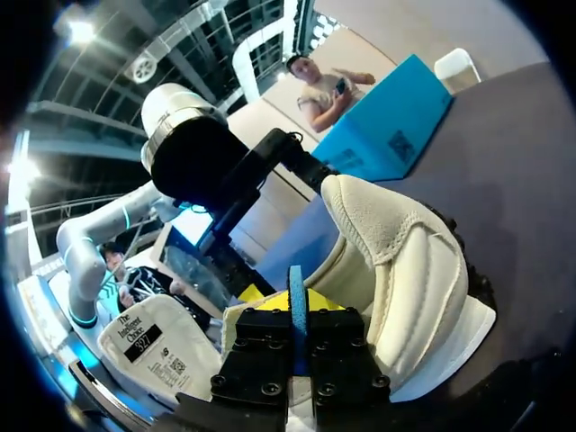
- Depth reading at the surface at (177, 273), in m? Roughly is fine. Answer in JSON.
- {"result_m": 2.14}
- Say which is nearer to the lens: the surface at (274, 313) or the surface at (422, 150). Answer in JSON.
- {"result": "surface at (274, 313)"}
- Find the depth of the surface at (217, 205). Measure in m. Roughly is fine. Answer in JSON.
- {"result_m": 0.15}
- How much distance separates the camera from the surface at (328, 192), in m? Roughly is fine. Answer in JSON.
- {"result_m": 0.08}
